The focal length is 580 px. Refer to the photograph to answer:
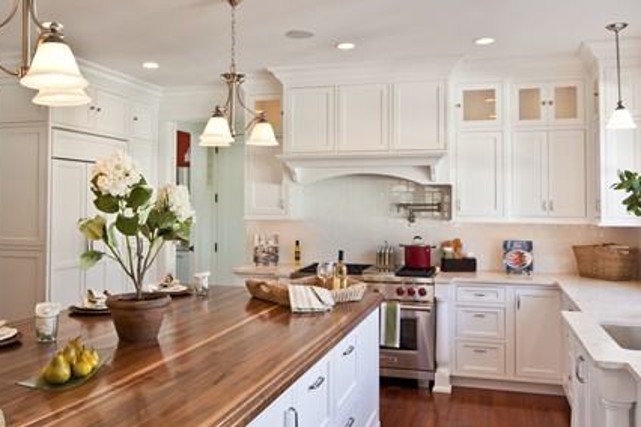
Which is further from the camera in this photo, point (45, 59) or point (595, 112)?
point (595, 112)

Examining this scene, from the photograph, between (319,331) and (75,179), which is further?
(75,179)

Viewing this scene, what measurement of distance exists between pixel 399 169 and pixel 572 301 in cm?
187

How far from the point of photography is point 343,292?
302cm

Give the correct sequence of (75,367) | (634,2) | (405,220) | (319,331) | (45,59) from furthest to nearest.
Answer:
1. (405,220)
2. (634,2)
3. (319,331)
4. (45,59)
5. (75,367)

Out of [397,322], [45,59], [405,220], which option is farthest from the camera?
[405,220]

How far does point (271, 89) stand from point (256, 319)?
3.19 metres

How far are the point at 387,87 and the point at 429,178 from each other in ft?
2.72

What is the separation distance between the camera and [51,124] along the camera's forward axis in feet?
14.9

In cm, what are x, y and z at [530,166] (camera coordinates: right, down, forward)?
(171, -38, 481)

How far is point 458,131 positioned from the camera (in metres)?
4.95

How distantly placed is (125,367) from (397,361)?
3.19 m

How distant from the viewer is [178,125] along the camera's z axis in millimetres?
6098

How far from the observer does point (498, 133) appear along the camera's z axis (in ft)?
16.0

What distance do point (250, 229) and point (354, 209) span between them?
105 centimetres

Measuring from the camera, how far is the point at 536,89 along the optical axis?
4.84 m

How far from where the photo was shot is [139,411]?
4.40 feet

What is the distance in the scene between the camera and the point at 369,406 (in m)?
3.27

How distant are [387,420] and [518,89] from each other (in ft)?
9.40

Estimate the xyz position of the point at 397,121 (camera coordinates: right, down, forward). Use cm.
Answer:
(64, -76, 484)

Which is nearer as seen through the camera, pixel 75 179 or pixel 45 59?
pixel 45 59

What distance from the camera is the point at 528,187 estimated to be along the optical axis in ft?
15.8

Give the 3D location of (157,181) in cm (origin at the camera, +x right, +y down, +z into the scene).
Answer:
(-163, -32, 574)
